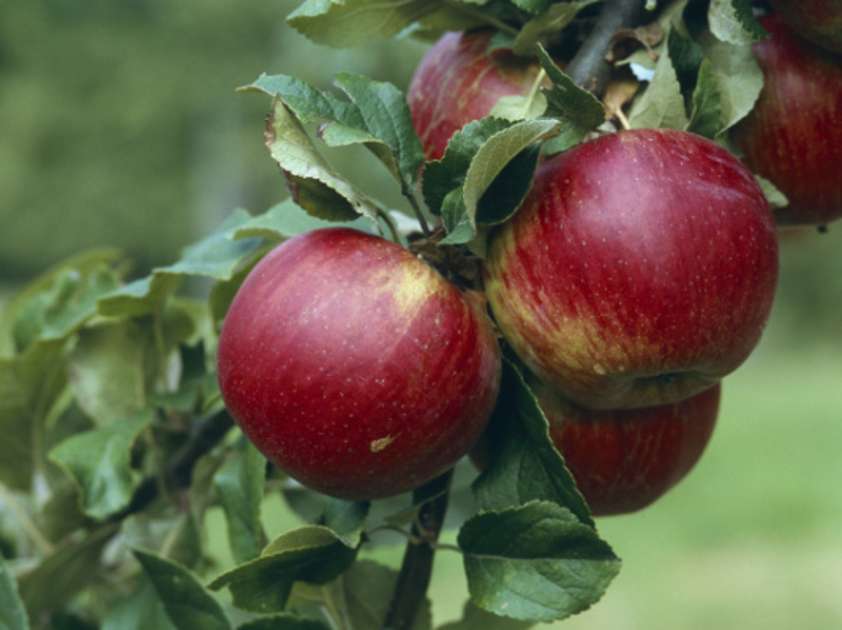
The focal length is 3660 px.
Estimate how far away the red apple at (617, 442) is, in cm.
92.3
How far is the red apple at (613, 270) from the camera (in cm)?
88.1
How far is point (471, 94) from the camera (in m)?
0.942
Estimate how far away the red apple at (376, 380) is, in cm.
88.1
